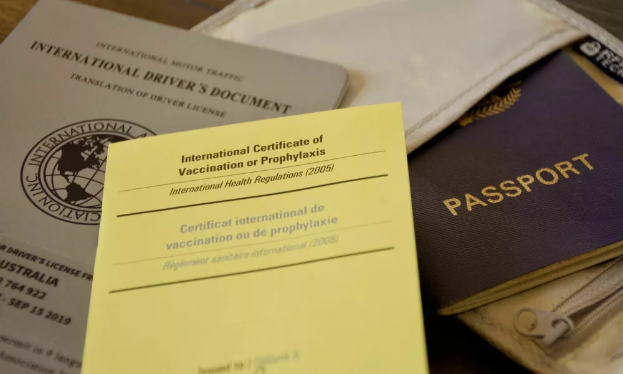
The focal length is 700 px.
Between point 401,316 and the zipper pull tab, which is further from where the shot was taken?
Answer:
zipper pull tab
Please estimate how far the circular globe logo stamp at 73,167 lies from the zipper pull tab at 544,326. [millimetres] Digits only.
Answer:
172
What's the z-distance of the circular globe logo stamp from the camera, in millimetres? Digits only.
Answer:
256
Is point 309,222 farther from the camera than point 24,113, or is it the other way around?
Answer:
point 24,113
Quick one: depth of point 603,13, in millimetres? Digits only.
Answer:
304
